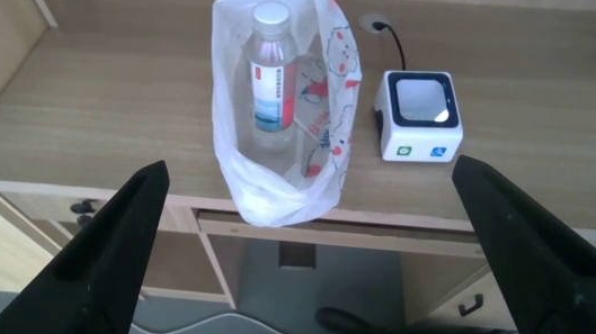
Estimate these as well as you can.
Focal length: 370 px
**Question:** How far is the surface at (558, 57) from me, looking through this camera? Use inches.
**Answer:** 26.1 inches

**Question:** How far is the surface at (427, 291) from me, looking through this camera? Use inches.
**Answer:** 36.3 inches

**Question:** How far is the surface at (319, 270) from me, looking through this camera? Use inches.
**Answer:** 44.6 inches

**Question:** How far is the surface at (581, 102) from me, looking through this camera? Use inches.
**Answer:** 23.8 inches

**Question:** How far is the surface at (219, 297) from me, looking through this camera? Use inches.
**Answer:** 39.0 inches

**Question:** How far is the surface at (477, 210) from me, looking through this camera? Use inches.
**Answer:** 4.6 inches

